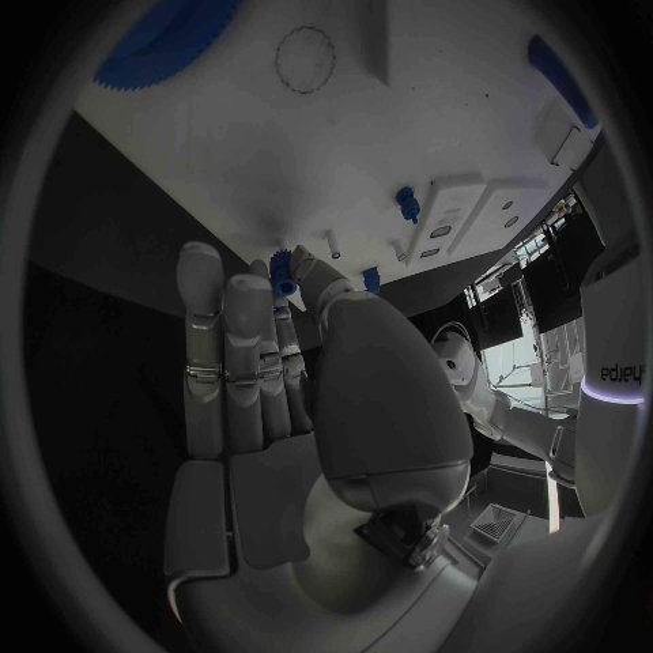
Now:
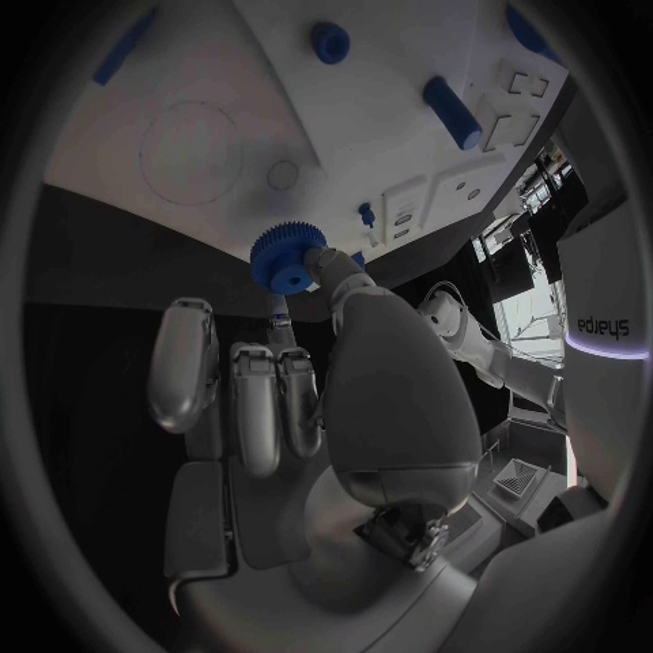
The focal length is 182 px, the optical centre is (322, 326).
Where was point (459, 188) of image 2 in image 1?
[504, 208]
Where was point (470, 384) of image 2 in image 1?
hidden
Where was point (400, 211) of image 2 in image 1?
[443, 217]
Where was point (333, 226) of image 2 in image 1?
[359, 212]
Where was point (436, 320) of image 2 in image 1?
[452, 365]
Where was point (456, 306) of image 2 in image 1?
[471, 352]
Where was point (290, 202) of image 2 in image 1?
[309, 133]
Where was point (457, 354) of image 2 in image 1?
[465, 406]
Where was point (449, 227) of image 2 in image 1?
[469, 261]
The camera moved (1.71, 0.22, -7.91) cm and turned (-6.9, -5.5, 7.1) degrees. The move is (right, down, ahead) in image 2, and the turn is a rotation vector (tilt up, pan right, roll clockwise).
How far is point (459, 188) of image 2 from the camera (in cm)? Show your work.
Match in image 1: (504, 208)
Lens distortion: too large to triangulate
Depth by eye ≈ 16.5 cm
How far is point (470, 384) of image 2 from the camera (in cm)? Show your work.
Match in image 1: hidden, so can't triangulate
Depth by eye ≈ 116.3 cm
